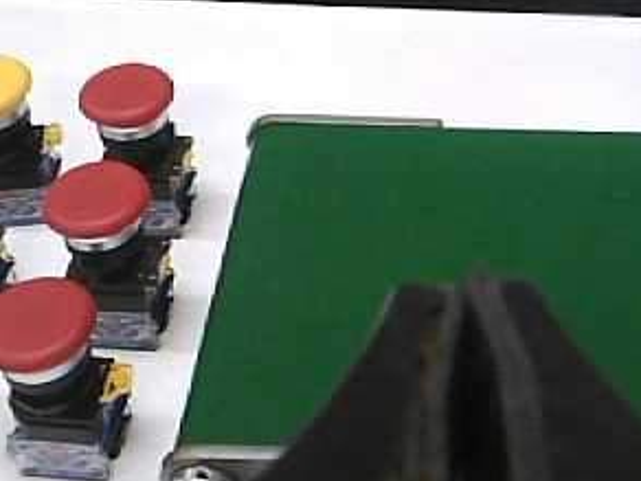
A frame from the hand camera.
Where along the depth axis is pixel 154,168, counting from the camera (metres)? 0.477
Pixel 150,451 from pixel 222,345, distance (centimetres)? 7.9
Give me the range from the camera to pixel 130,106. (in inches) 17.7
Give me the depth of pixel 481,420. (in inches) 4.2
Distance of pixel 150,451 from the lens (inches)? 16.9
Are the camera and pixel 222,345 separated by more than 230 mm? Yes.
